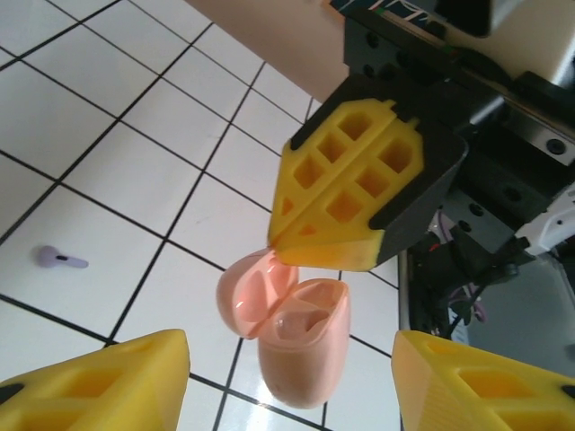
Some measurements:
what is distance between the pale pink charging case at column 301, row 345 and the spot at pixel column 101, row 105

Around 0.360 metres.

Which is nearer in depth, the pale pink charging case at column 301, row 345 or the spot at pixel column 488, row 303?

The nearer one is the pale pink charging case at column 301, row 345.

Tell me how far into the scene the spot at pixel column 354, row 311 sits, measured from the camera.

0.414 metres or so.

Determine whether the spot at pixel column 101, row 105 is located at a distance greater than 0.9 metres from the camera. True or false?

false

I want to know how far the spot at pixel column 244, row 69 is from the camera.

The spot at pixel column 244, row 69 sits about 0.542 metres away.

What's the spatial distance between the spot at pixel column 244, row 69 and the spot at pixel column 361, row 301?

roughly 0.380 metres

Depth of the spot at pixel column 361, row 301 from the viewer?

Roughly 0.429 metres from the viewpoint.

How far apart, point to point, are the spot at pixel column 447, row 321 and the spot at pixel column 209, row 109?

I get 0.429 metres.

